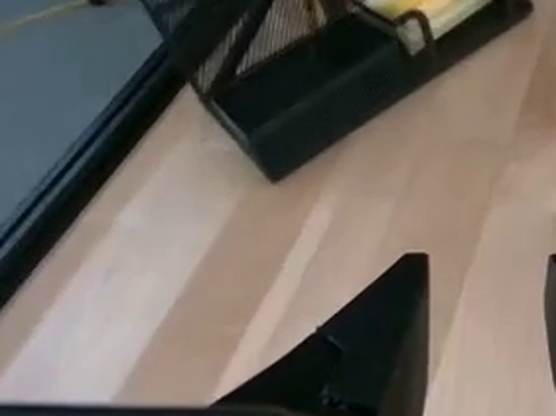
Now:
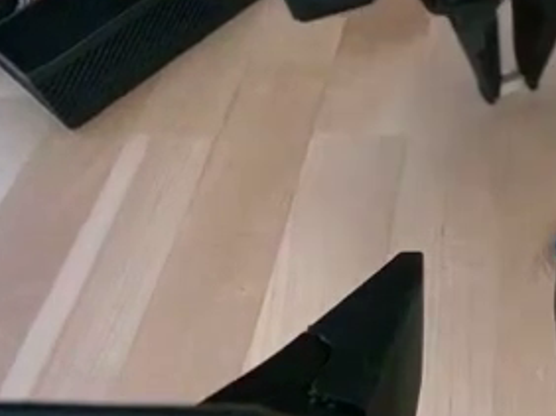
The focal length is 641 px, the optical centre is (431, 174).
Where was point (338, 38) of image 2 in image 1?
[516, 116]
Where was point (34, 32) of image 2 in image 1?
[249, 95]
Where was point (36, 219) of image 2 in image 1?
[239, 262]
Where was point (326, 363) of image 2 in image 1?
on the gripper
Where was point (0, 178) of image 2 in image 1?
[212, 221]
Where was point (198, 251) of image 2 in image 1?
hidden
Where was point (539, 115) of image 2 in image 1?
out of view
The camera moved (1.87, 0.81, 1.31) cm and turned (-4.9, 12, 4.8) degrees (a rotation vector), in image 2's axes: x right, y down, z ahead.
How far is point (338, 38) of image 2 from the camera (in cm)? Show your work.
Same point in image 1: (516, 116)
Lens distortion: small
With the camera's turn undone = (516, 116) rotated by (4.9, -12, -4.8) degrees = (374, 59)
Disparity in x = 374 − 338 = 36 px
Pixels from centre = 374 − 431 = -57 px
Depth = (focal length × move right − pixels from centre × move ahead) / disparity = (641 × 1.87 − (-57) × 1.31) / 36 = (1198.67 − (-74.67)) / 36 = 1273.34 / 36 = 35.4 cm
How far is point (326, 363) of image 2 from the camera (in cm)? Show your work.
Same point in image 1: it moves with the camera, so can't triangulate
Depth ≈ 6.7 cm
